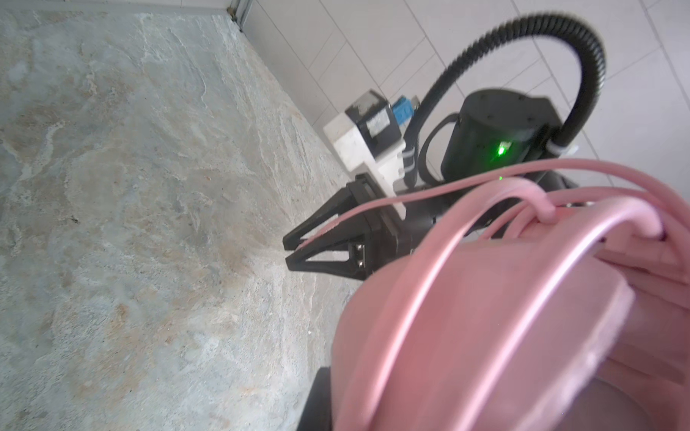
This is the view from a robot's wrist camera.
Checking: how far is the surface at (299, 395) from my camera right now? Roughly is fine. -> From the viewpoint of this photo, the surface at (299, 395) is 0.38 metres away.
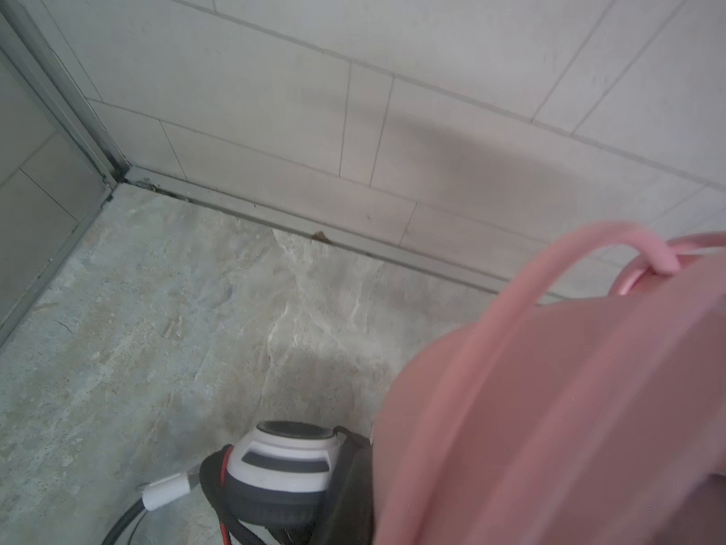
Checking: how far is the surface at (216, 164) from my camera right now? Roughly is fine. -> From the viewpoint of this photo, the surface at (216, 164) is 0.40 metres away.
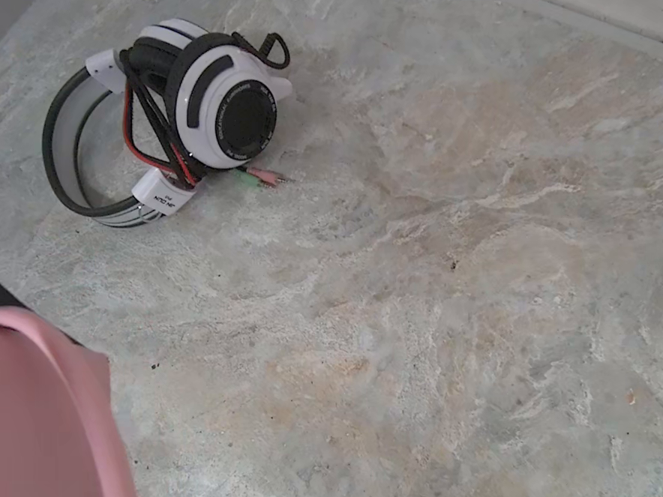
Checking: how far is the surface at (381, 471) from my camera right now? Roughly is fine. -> From the viewpoint of this photo, the surface at (381, 471) is 0.38 metres away.
